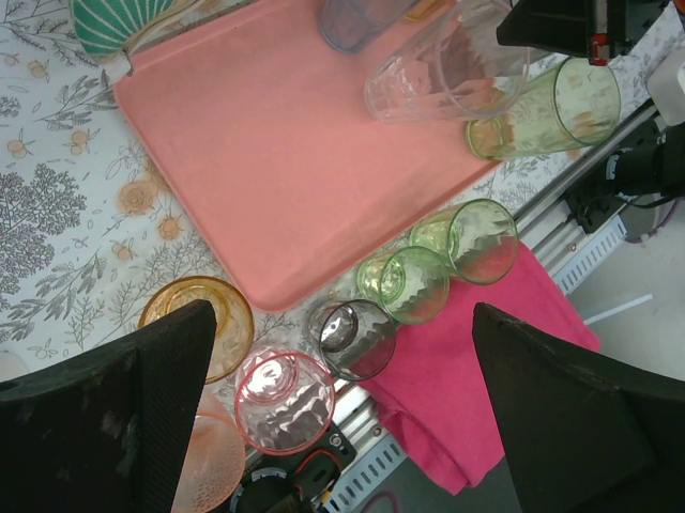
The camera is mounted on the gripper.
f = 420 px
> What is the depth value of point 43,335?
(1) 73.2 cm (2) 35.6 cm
2
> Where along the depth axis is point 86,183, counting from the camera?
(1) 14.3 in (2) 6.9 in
1
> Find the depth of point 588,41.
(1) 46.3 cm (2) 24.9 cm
2
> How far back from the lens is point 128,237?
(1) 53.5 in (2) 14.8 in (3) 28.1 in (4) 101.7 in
2
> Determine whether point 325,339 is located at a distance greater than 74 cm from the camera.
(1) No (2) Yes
1
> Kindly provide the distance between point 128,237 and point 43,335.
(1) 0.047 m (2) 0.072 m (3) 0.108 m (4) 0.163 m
3
